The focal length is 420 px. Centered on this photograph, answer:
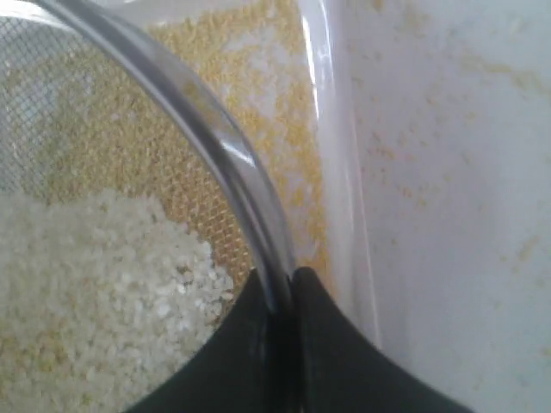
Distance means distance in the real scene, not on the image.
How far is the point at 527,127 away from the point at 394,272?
7.4cm

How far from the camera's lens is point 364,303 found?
18.2 cm

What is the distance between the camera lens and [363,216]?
0.178m

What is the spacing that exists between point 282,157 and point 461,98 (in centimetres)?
7.3

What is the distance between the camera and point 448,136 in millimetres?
164

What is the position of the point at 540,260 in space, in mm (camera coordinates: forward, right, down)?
(160, 99, 27)

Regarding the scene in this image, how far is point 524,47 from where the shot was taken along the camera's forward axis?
0.498ft

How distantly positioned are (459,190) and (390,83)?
0.162ft

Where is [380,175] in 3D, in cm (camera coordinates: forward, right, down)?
(17.4, 4.4, -0.5)

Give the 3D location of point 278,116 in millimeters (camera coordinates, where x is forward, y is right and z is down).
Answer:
(181, 2, -31)

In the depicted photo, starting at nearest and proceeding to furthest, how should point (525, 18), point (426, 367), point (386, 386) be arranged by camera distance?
point (386, 386), point (525, 18), point (426, 367)

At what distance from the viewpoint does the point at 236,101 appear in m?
0.185

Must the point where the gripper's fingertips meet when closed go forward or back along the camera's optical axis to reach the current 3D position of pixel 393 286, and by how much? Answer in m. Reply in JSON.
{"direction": "forward", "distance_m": 0.058}

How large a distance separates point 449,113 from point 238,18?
3.71 inches

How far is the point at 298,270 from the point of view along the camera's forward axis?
0.113 metres

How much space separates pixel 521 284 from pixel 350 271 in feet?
0.210

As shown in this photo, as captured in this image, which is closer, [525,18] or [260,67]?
[525,18]

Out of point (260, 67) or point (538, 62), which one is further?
point (260, 67)

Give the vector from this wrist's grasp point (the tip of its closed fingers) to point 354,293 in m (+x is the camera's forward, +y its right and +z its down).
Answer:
(0.061, 0.032, 0.011)

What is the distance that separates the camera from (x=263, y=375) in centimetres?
7.3

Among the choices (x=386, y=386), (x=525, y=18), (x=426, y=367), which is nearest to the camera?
(x=386, y=386)

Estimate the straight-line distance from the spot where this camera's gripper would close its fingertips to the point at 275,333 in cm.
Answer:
1.9

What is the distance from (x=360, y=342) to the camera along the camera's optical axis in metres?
0.078

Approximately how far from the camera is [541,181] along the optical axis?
0.157m

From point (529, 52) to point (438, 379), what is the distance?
0.434ft

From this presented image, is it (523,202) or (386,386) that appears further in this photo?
(523,202)

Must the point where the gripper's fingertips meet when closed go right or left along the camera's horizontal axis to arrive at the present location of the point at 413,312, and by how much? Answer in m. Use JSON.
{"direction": "right", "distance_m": 0.056}
